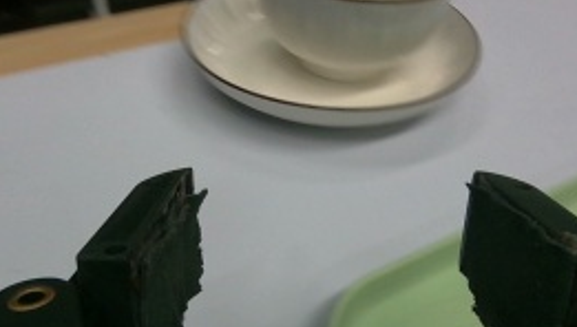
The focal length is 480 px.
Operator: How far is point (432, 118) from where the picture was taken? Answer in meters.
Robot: Roughly 0.291 m from the viewpoint.
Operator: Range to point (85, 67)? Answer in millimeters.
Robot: Somewhere near 318 mm.
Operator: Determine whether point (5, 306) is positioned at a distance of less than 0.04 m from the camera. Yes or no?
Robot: no
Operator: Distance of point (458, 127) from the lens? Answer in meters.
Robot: 0.285 m.
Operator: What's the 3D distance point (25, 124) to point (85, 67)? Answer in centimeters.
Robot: I get 6.4 cm.
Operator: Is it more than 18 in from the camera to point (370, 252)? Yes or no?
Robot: no
